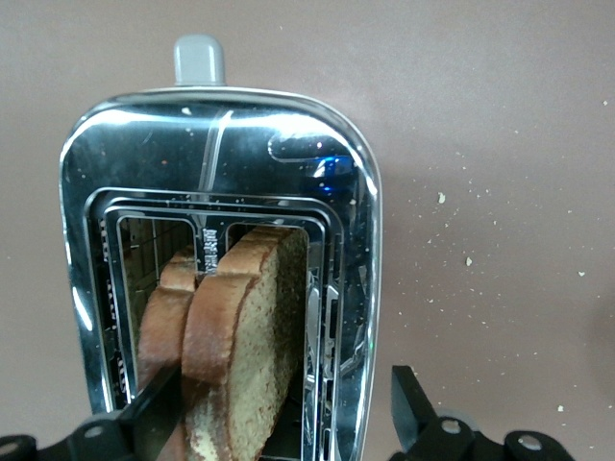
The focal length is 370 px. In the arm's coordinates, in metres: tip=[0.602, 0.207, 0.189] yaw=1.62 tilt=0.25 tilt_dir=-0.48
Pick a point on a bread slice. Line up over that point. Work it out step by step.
Bread slice: pixel (242, 355)
Going straight down, the gripper lands at: (306, 306)
Error right in the image ≈ -0.015 m
Error up in the image ≈ 0.018 m, after correcting for the viewing angle (in raw pixels, the point is below the landing spot)
Image right, in the arm's axes = (cos(yaw), sin(yaw)) = (cos(1.62), sin(1.62)) = (-0.049, 0.999)
Image up, in the arm's axes = (-sin(yaw), cos(yaw)) = (-0.999, -0.049)
Move = error right × image right + error up × image up = -0.015 × (-0.049, 0.999) + 0.018 × (-0.999, -0.049) = (-0.017, -0.016) m
Target = tip + move = (0.602, 0.207) + (-0.017, -0.016) = (0.585, 0.191) m
Distance to move = √((-0.017)² + (-0.016)²) = 0.023 m
Lined up before the move (within 0.02 m)? 0.023 ≥ 0.02, so no
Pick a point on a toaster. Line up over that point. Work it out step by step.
Toaster: pixel (202, 160)
Going straight down, the gripper lands at: (306, 306)
Error right in the image ≈ -0.035 m
Error up in the image ≈ 0.092 m
Image right, in the arm's axes = (cos(yaw), sin(yaw)) = (cos(1.62), sin(1.62)) = (-0.049, 0.999)
Image up, in the arm's axes = (-sin(yaw), cos(yaw)) = (-0.999, -0.049)
Move = error right × image right + error up × image up = -0.035 × (-0.049, 0.999) + 0.092 × (-0.999, -0.049) = (-0.090, -0.039) m
Target = tip + move = (0.602, 0.207) + (-0.090, -0.039) = (0.512, 0.168) m
Distance to move = √((-0.090)² + (-0.039)²) = 0.098 m
Lined up before the move (within 0.02 m)? 0.098 ≥ 0.02, so no
